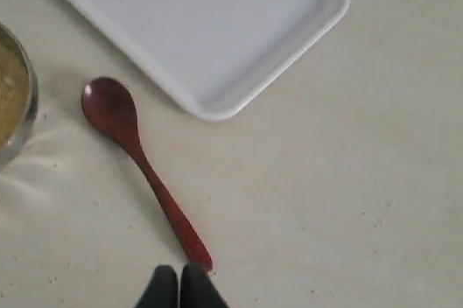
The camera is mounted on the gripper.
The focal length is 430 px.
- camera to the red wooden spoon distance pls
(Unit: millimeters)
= 348
